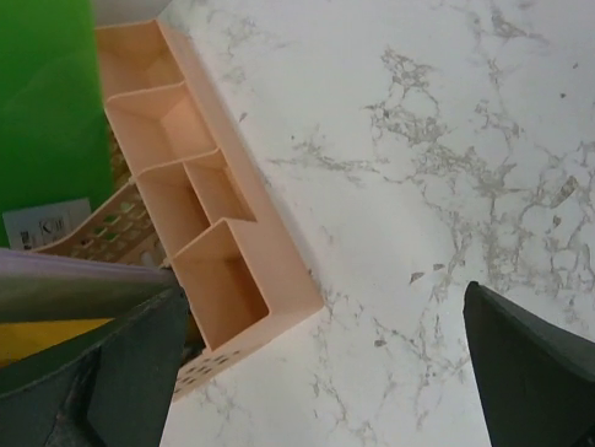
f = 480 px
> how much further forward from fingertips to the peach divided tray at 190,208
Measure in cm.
The peach divided tray at 190,208 is 21.8 centimetres ahead.
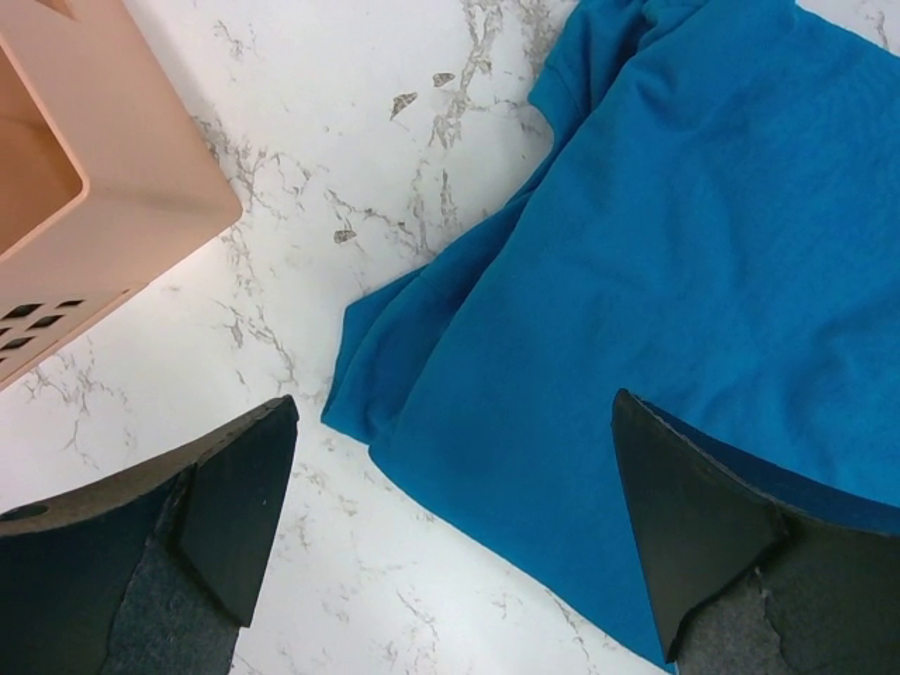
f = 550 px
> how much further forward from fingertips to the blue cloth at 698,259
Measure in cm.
The blue cloth at 698,259 is 7.1 centimetres ahead.
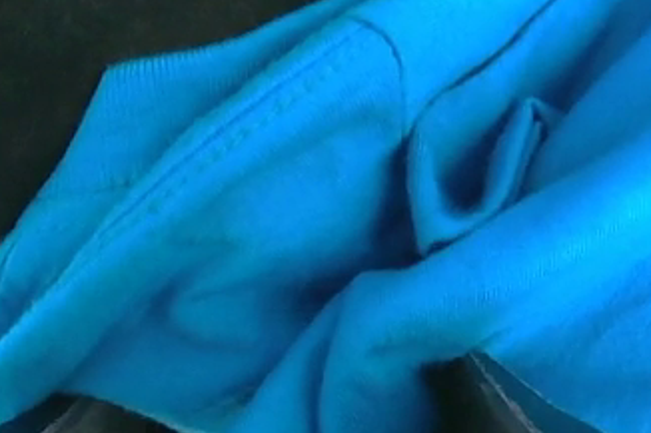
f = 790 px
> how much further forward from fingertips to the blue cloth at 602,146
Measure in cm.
The blue cloth at 602,146 is 0.9 centimetres ahead.
